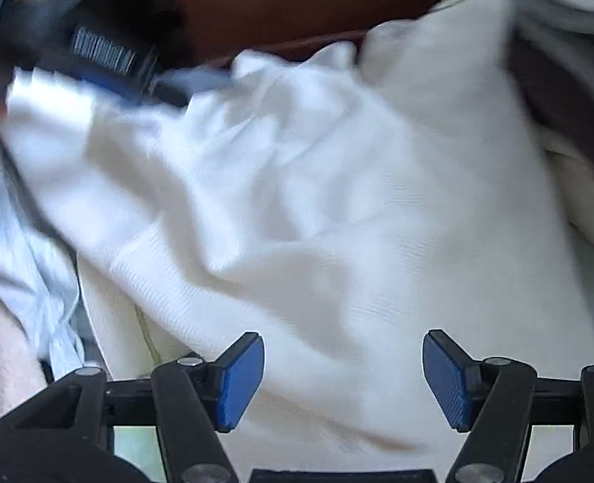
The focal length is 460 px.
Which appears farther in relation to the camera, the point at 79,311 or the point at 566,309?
the point at 79,311

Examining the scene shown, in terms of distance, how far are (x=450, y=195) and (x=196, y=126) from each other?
21.0 cm

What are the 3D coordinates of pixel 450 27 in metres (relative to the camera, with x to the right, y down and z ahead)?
(0.130, -0.187, 0.357)

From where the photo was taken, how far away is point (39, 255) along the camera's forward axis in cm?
28.0

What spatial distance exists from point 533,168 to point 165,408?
27.4 cm

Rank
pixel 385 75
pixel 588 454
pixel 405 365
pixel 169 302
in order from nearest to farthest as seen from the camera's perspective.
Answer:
1. pixel 588 454
2. pixel 405 365
3. pixel 169 302
4. pixel 385 75

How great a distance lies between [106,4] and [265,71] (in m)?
0.411

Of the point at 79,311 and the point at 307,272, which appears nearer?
the point at 307,272

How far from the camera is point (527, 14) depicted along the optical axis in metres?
0.292

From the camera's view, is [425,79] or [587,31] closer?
[587,31]

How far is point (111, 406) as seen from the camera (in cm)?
8.6

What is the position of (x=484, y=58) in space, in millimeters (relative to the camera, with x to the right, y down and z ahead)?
(146, -146, 325)

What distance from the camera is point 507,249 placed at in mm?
233

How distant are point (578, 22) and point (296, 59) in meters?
0.354

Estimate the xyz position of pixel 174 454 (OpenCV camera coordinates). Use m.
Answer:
(-0.019, 0.032, 0.062)

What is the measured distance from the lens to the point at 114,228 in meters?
0.272

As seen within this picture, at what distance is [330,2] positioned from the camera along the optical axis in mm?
485

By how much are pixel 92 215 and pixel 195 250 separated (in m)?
0.083

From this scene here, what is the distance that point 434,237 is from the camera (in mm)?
233

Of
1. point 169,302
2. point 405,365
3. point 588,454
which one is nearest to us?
point 588,454

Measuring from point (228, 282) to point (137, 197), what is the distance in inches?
3.69

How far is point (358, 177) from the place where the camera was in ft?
0.855

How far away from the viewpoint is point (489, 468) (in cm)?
5.5
